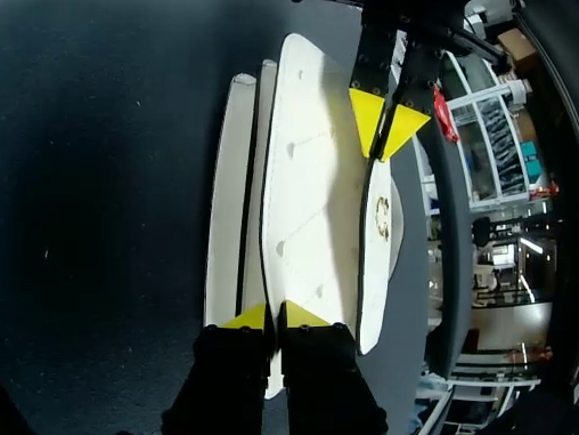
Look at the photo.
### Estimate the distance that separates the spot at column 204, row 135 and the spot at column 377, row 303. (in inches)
6.6 inches

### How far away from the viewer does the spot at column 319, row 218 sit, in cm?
12.6 centimeters

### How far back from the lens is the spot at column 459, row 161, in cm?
115.1 centimeters

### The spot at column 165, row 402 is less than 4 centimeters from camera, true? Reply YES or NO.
NO

